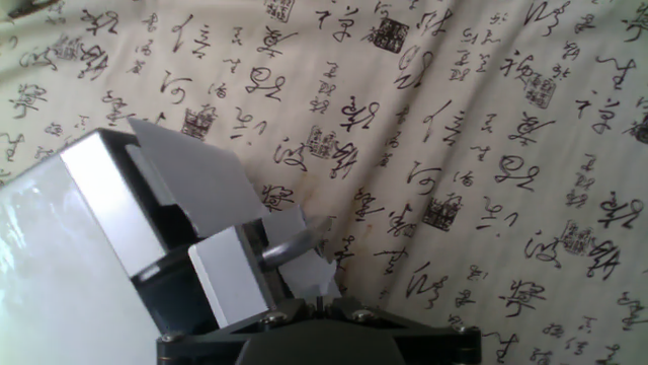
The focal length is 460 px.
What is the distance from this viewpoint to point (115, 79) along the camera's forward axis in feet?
1.697

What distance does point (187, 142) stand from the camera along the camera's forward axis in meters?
0.337

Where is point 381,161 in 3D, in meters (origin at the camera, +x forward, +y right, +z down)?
(0.489, 0.058, -0.018)

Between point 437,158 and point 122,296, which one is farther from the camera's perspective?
point 437,158

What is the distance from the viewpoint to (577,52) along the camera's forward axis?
0.477 meters

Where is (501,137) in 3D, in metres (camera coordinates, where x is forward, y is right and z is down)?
(0.482, 0.184, -0.043)

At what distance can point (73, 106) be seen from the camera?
518 millimetres

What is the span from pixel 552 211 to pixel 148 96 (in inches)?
17.85

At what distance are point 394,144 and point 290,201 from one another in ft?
0.422

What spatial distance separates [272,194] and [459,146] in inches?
8.13

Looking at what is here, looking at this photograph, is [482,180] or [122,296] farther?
[482,180]

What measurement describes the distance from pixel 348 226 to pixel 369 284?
6.5cm

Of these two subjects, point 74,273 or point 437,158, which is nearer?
point 74,273

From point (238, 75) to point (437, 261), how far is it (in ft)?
0.972

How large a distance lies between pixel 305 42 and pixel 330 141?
111 millimetres

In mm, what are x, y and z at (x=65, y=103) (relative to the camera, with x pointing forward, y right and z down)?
(518, -295, -84)

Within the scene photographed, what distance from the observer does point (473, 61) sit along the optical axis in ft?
1.582

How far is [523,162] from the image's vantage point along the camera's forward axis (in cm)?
48.0

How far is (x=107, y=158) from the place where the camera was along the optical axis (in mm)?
244

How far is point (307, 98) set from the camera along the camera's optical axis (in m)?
0.499

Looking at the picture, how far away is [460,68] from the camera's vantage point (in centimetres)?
48.4
